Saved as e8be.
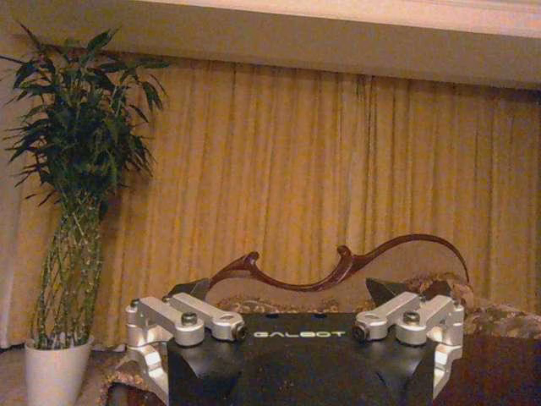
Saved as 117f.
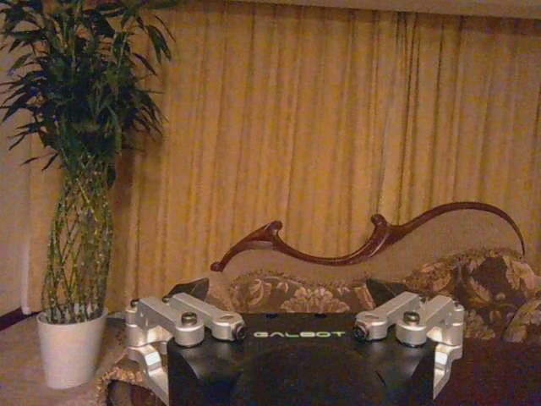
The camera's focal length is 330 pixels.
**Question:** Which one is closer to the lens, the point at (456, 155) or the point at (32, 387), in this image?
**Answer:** point at (32, 387)

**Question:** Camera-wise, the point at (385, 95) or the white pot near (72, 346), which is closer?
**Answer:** white pot near (72, 346)

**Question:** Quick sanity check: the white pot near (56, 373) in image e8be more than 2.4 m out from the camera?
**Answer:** No.

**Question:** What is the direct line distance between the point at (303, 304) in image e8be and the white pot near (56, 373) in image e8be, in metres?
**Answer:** 1.36

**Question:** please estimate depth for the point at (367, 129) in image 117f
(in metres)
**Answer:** 2.30

